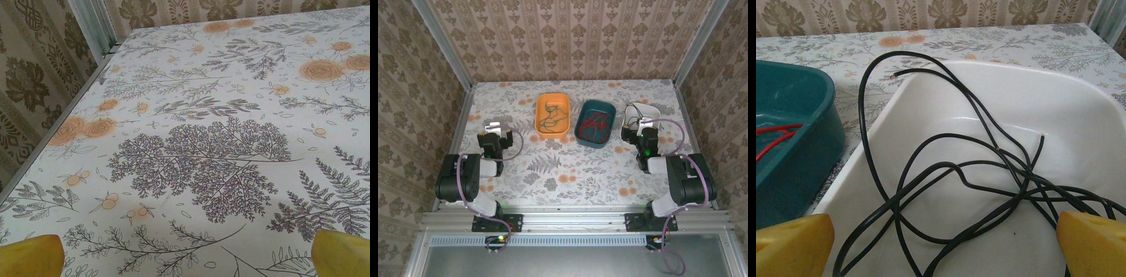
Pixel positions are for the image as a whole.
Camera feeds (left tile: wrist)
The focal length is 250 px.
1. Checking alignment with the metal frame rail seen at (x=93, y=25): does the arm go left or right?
left
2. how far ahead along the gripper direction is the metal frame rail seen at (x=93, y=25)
approximately 41 cm
